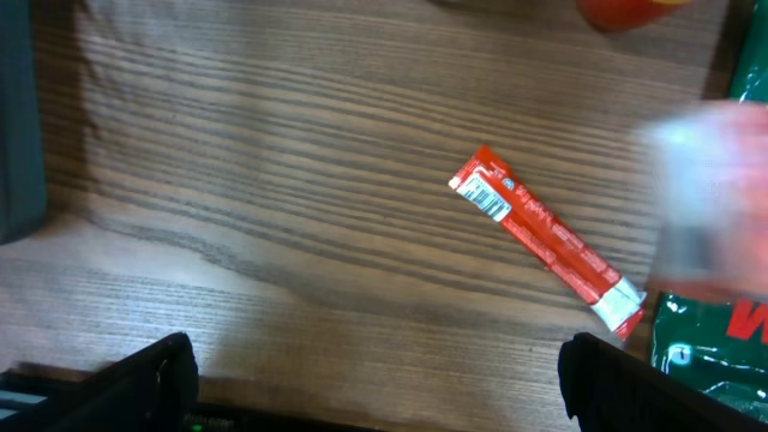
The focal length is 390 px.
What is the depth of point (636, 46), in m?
0.236
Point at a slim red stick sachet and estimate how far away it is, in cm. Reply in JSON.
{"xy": [484, 181], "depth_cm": 24.4}
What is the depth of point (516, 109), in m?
0.242
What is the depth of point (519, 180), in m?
0.247
